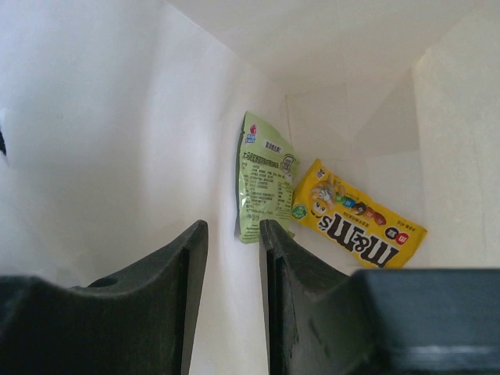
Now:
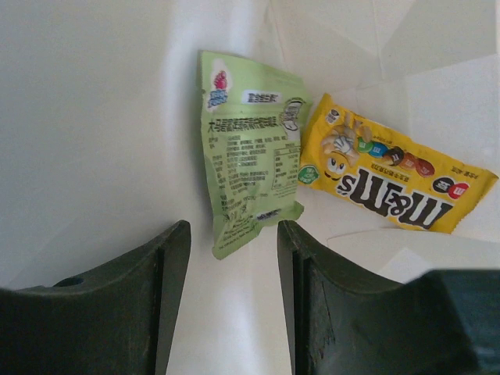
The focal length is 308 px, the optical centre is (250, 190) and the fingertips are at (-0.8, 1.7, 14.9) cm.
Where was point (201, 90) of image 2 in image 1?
[243, 131]
